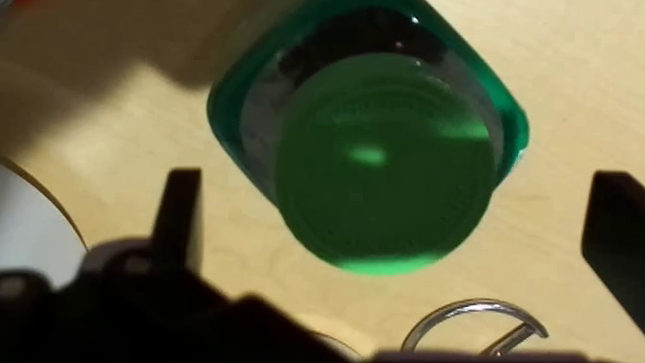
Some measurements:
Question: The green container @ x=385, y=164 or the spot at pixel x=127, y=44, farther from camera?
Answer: the spot at pixel x=127, y=44

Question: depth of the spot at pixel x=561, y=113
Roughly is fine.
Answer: roughly 57 cm

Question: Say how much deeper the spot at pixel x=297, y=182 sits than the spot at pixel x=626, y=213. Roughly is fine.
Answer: roughly 3 cm

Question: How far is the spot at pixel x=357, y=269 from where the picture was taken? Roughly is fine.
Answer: roughly 19 cm

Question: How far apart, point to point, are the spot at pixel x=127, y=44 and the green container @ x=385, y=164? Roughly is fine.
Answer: roughly 39 cm

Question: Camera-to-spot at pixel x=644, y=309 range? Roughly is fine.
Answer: roughly 14 cm

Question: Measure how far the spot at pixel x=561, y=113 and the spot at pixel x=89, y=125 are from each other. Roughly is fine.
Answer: roughly 37 cm

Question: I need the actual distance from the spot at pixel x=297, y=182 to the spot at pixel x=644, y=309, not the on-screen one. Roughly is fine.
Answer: roughly 8 cm

